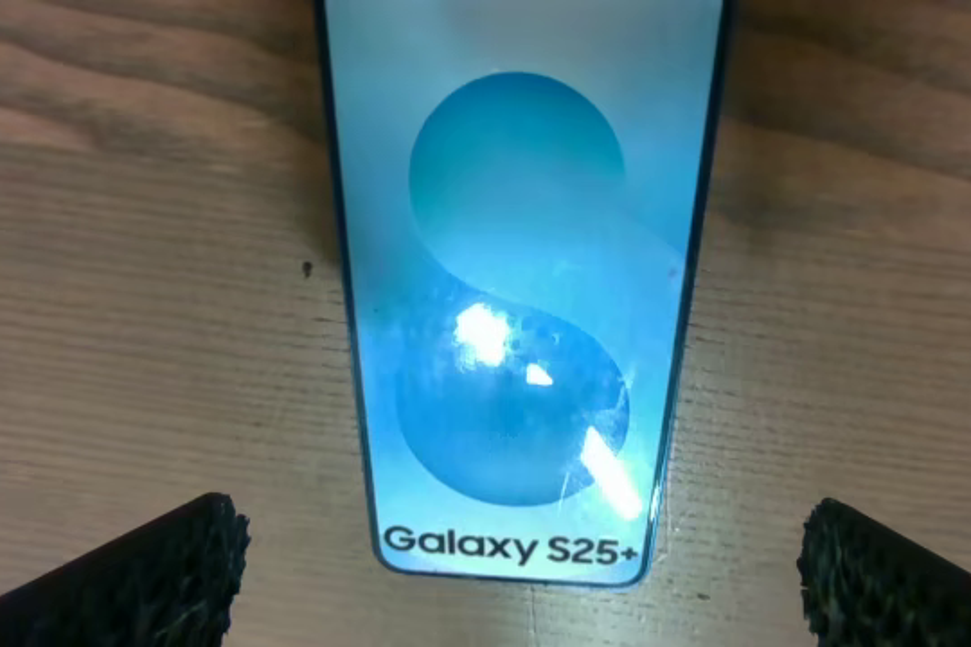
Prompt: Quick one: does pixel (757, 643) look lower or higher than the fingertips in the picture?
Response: Lower.

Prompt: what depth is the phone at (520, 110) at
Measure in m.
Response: Around 0.109 meters.

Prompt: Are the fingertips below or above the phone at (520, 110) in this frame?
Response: Below.

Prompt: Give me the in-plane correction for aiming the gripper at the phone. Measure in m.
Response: 0.000 meters to the left / 0.060 meters up.

